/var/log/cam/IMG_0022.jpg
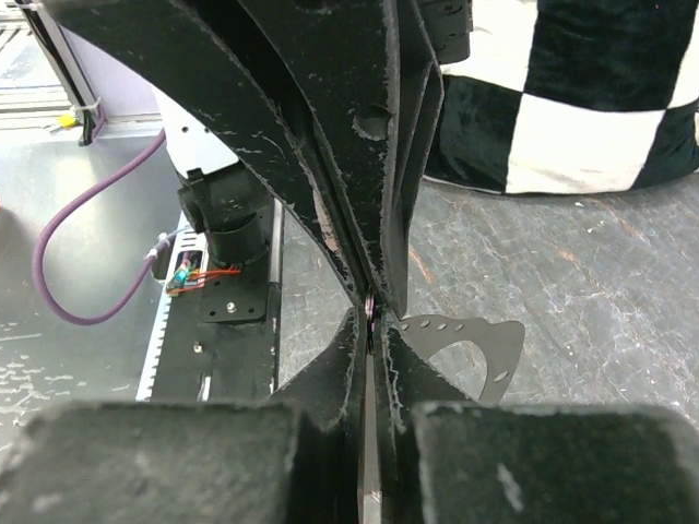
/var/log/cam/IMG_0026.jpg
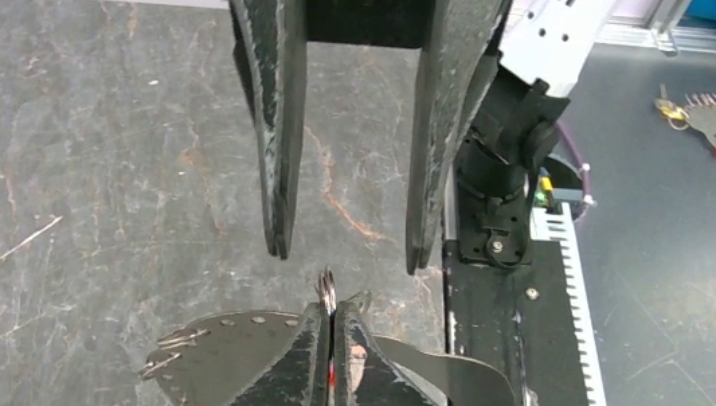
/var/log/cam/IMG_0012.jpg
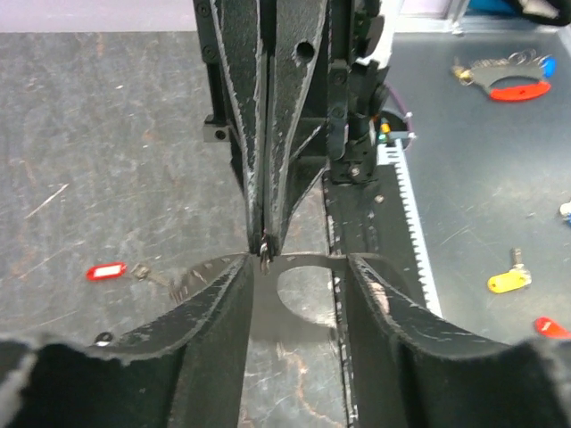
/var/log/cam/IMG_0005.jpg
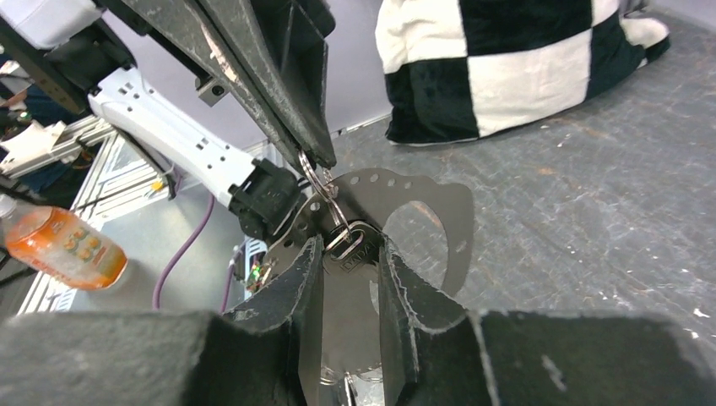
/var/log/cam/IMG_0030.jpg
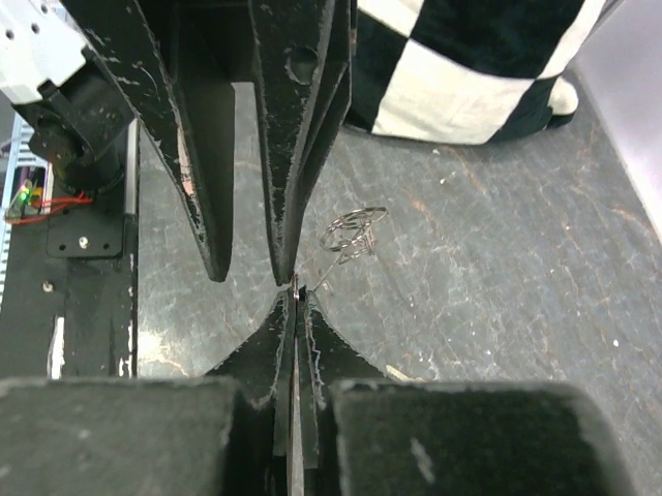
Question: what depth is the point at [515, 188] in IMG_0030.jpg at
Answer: That's 628 mm.

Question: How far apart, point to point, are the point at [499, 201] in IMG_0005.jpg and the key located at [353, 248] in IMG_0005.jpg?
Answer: It comes to 409 mm.

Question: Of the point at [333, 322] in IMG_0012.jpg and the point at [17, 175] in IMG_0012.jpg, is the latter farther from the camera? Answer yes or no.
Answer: Yes.

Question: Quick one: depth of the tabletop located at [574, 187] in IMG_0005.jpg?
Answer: Depth: 478 mm.

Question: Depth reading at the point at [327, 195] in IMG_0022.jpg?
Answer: That's 116 mm.

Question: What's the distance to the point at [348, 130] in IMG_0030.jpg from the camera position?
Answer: Its depth is about 590 mm.

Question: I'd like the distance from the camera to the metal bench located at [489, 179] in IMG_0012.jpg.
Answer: 572 mm from the camera.

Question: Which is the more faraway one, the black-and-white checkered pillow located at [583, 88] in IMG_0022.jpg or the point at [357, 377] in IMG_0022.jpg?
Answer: The black-and-white checkered pillow located at [583, 88] in IMG_0022.jpg is further.

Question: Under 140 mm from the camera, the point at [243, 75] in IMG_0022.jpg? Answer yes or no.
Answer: Yes.

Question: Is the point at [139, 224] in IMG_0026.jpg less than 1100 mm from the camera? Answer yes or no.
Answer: Yes.

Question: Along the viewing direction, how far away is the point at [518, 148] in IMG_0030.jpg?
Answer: The depth is 665 mm.

